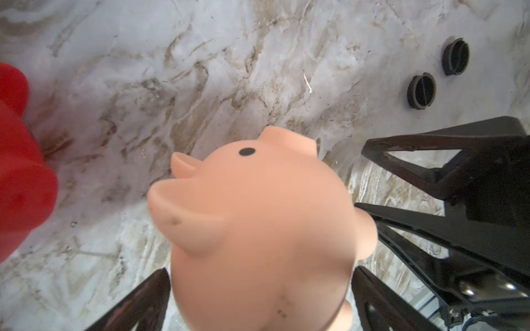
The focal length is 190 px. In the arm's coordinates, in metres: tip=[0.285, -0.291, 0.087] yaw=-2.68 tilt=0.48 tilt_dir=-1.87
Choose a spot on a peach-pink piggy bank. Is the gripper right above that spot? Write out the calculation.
Peach-pink piggy bank: at (269, 285)
Going straight down, the gripper lands at: (262, 277)
Offset right in the picture: about -0.005 m, ignoring height (the point only appears right of the landing spot because of the viewpoint)
Offset up in the picture: about 0.014 m, ignoring height (the point only appears below the landing spot because of the viewpoint)
Picture right, in the arm's axes = (cos(yaw), sin(yaw)) = (cos(-2.68), sin(-2.68)) = (-0.895, -0.445)
Picture up, in the arm's axes = (-sin(yaw), cos(yaw)) = (0.445, -0.895)
Move = offset right * picture right + offset up * picture up = -0.005 * (-0.895, -0.445) + 0.014 * (0.445, -0.895) = (0.011, -0.010) m
New position = tip + move = (0.285, -0.291) + (0.011, -0.010) = (0.296, -0.301) m
Length of the move = sqrt(0.011^2 + (-0.010)^2) = 0.015 m
Lined up (within 0.02 m)? 0.015 < 0.02, so yes
